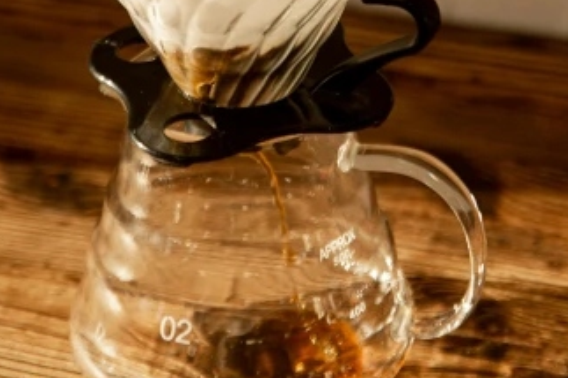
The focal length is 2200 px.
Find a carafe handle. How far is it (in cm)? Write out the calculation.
Location: (459, 208)
Edges: (407, 146), (470, 310)
Apparent size = √((470 - 407)² + (310 - 146)²) = 176 px
True size ≈ 6.3 cm
Depth = focal length · true size / apparent size = 2200 · 6.3 / 176 = 78.8 cm
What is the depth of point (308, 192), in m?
0.79
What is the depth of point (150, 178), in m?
0.78
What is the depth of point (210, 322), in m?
0.77
